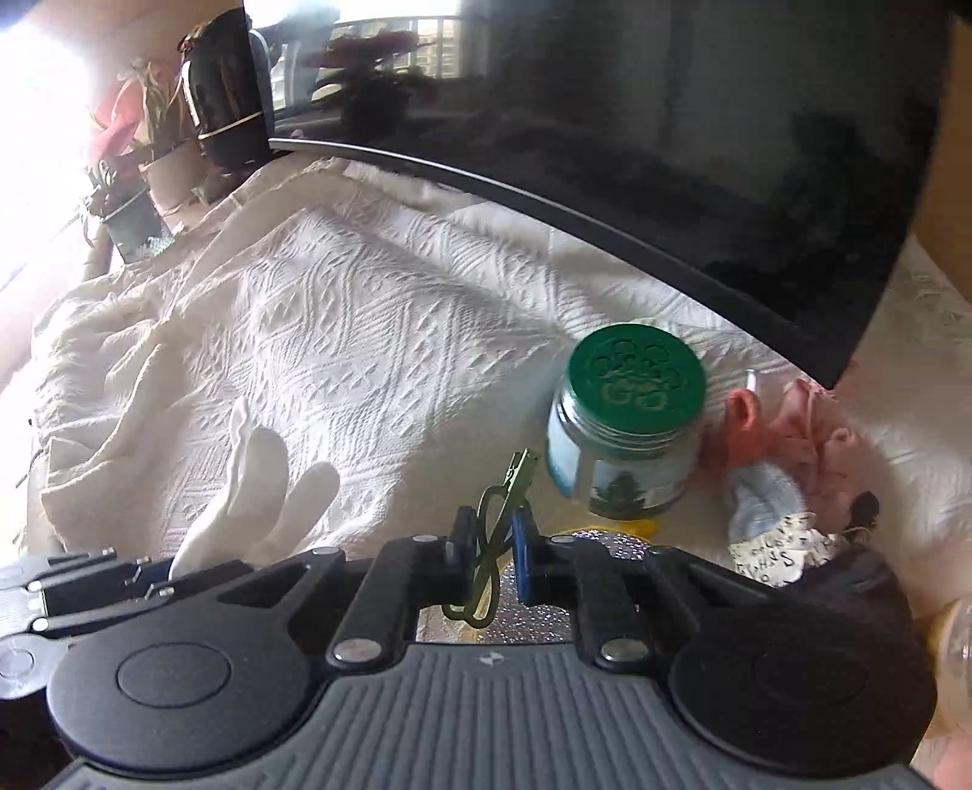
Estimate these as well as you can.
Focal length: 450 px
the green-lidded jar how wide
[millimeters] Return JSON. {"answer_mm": 71}
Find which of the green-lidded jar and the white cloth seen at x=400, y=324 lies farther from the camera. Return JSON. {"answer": "white cloth"}
